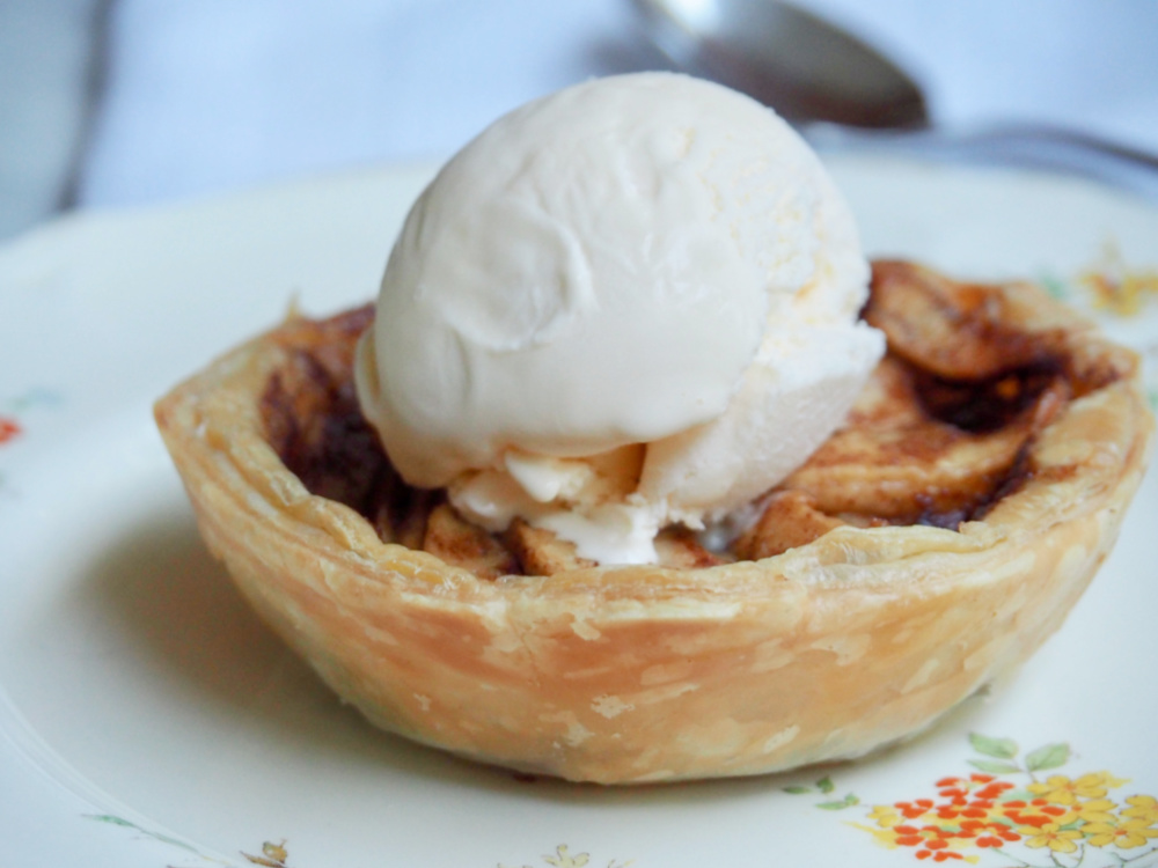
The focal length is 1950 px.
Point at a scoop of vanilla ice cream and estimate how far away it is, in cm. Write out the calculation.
Position in the image: (621, 314)
Edge pixels: (385, 439), (843, 203)
Size in the image = √((843 - 385)² + (439 - 203)²) = 515 px
Real size ≈ 5.7 cm
Depth = focal length · real size / size in the image = 1950 · 5.7 / 515 = 21.6 cm
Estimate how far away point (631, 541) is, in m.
0.217
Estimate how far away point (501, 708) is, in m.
0.205
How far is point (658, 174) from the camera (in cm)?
21.4
